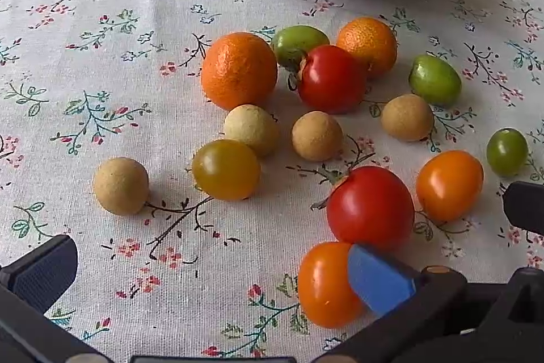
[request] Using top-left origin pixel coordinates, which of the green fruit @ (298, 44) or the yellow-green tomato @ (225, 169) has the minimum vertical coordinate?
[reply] the green fruit
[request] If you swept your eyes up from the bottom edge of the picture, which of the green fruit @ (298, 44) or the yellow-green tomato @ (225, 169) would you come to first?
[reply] the yellow-green tomato
